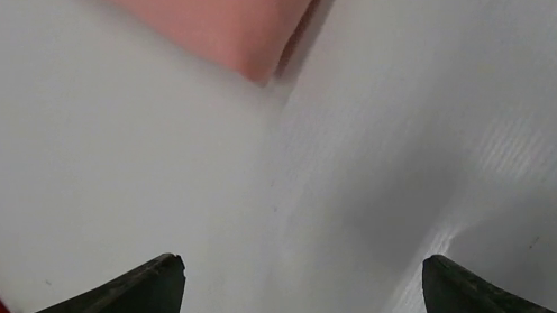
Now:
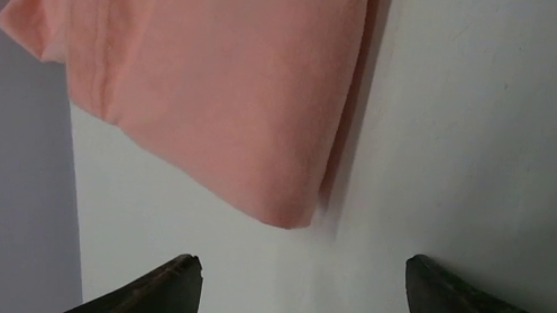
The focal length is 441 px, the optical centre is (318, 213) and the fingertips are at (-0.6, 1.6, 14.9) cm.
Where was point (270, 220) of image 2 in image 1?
[239, 70]
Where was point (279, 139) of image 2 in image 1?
out of view
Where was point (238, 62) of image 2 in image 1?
out of view
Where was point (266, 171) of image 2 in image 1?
[243, 17]
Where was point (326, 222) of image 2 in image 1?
[277, 90]
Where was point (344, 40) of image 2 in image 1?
out of view
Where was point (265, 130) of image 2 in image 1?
out of view
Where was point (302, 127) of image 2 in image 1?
out of view
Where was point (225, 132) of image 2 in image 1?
out of view
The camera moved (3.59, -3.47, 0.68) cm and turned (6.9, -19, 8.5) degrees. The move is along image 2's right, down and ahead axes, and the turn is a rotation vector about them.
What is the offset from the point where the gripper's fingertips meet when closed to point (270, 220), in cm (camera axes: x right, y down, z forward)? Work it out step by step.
In image 1: (239, 70)
Lens distortion: small
With the camera's turn undone = (239, 70) rotated by (-6.9, 19, -8.5) degrees = (371, 130)
Disparity in x = 371 − 270 = 101 px
Pixels from centre = 371 − 318 = 53 px
Depth = (focal length × move right − pixels from centre × move ahead) / disparity = (441 × 3.59 − 53 × 0.68) / 101 = (1583.19 − 36.04) / 101 = 1547.15 / 101 = 15.3 cm
Right of the camera = (x − centre x) × depth / focal length = (270 − 318) × 15.3 / 441 = -1.7 cm
Down from the camera = (y − centre y) × depth / focal length = (220 − 213) × 15.3 / 441 = 0.2 cm
From the fingertips = (right, down, depth) − fingertips = (-1.7, 0.2, 15.3) − (-0.6, 1.6, 14.9) = (-1.1, -1.4, 0.4) cm
If I closed now, would that point be between the fingertips? maybe
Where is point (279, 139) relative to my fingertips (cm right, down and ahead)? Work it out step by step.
In image 1: out of view, so can't triangulate
Depth ≈ 15.1 cm
Right of the camera = (x − centre x) × depth / focal length = (279 − 318) × 15.1 / 441 = -1.3 cm
Down from the camera = (y − centre y) × depth / focal length = (139 − 213) × 15.1 / 441 = -2.5 cm
From the fingertips = (right, down, depth) − fingertips = (-1.3, -2.5, 15.1) − (-0.6, 1.6, 14.9) = (-0.7, -4.1, 0.2) cm
If I closed now, would that point be between the fingertips? no
